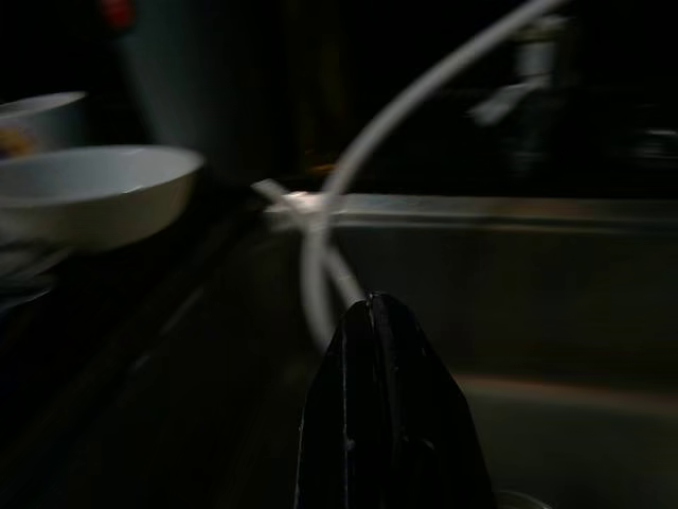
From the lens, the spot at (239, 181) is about 40.4cm away.
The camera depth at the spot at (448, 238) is 38.2cm.
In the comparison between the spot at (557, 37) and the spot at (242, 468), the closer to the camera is the spot at (557, 37).
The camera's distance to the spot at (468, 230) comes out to 37.4cm.
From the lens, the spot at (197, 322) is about 32.7cm away.
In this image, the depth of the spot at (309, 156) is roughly 42.2cm.
